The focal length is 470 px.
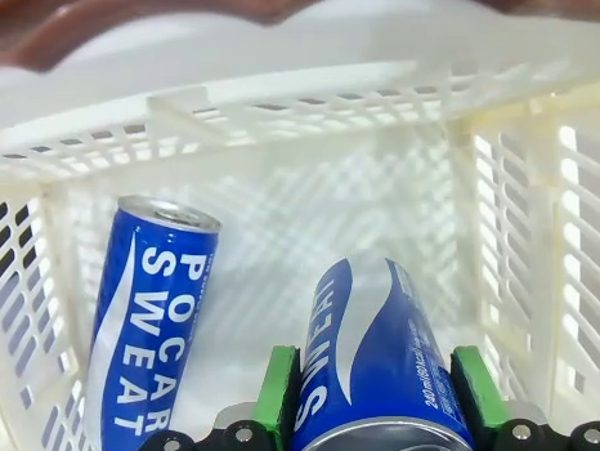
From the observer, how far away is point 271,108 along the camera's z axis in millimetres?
141

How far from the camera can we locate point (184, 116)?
132 millimetres

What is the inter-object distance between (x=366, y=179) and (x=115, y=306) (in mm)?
138

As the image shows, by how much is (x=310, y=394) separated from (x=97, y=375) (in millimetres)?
137

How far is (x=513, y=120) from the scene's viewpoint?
176 millimetres

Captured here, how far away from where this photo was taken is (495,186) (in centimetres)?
20.6

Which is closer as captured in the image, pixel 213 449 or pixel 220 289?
pixel 213 449

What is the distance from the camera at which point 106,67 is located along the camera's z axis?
51 millimetres

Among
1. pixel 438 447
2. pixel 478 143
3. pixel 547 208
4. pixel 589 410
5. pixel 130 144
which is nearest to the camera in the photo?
pixel 438 447

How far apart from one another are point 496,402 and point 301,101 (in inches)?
3.88

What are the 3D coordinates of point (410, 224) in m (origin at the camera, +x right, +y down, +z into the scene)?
(0.058, 0.000, 0.242)

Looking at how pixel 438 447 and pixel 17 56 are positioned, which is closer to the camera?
pixel 17 56

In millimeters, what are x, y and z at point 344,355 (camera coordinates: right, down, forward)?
(12, 35, 124)

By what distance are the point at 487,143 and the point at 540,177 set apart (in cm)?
5.2

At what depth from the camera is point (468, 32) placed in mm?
54

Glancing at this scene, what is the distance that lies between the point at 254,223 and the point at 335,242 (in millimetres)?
44

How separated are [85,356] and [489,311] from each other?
0.230m

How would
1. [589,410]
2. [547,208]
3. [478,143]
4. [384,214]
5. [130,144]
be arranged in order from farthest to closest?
[384,214]
[478,143]
[130,144]
[547,208]
[589,410]

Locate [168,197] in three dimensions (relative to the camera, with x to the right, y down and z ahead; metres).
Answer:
(-0.070, -0.015, 0.241)

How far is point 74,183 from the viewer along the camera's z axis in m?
0.238

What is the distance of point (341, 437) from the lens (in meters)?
0.097

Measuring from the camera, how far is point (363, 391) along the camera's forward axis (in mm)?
106

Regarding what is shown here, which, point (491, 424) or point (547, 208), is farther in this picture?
point (547, 208)
